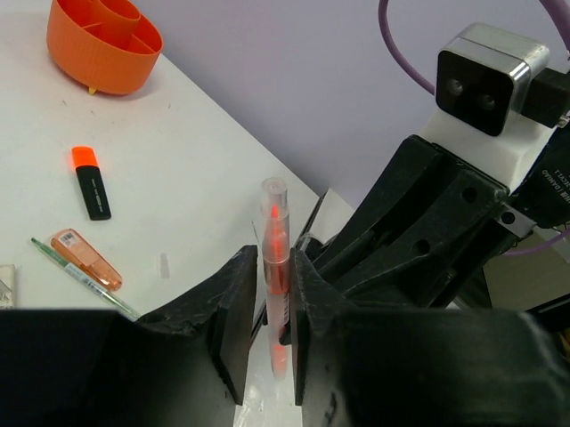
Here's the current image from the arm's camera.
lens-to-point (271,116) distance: 75.2 centimetres.
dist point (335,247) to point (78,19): 53.5 centimetres.
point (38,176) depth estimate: 40.1 centimetres.
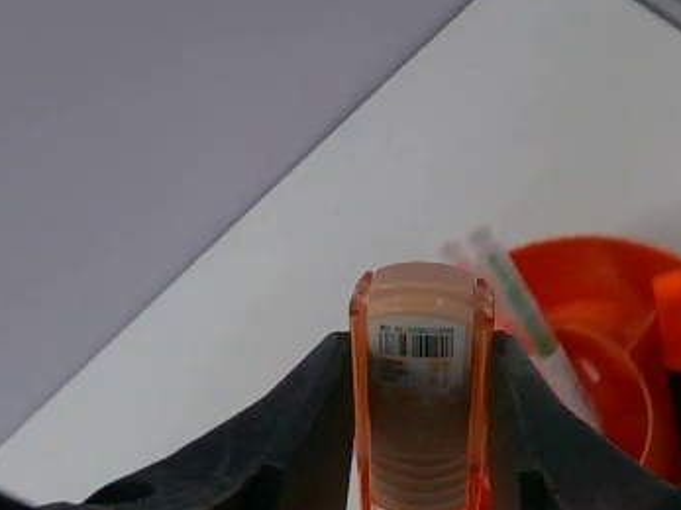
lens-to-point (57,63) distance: 36.9 centimetres.
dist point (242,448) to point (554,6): 41.7 centimetres.
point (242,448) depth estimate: 9.2 centimetres.
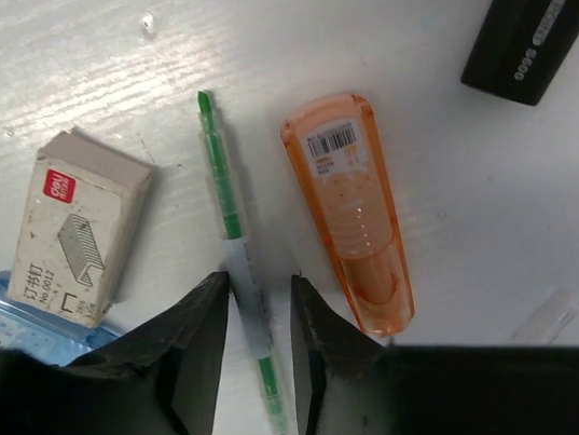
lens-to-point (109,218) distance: 12.1 centimetres.
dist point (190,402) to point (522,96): 11.8 centimetres.
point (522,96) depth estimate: 12.2 centimetres.
